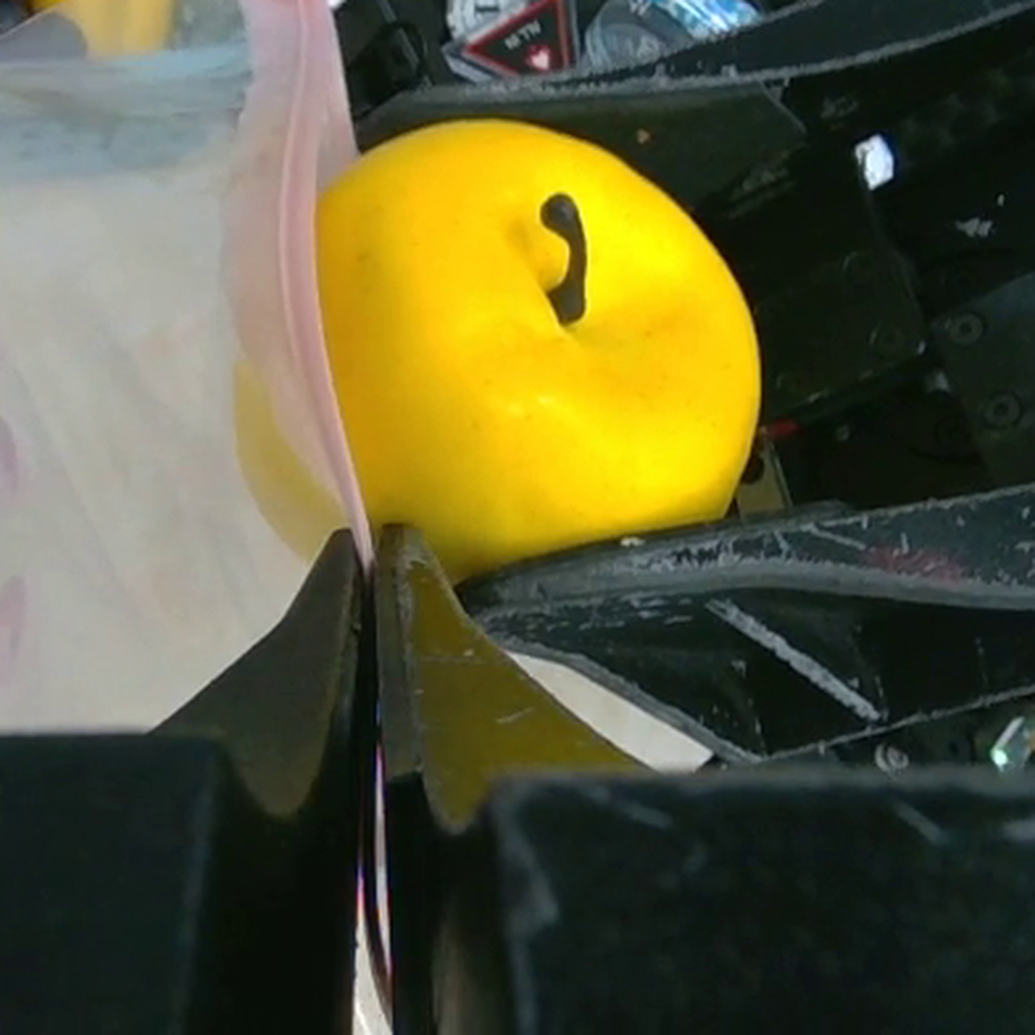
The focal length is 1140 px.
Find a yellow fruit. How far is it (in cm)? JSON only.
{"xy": [551, 422], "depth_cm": 14.4}
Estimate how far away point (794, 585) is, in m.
0.145
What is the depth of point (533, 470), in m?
0.143
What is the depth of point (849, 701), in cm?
17.3
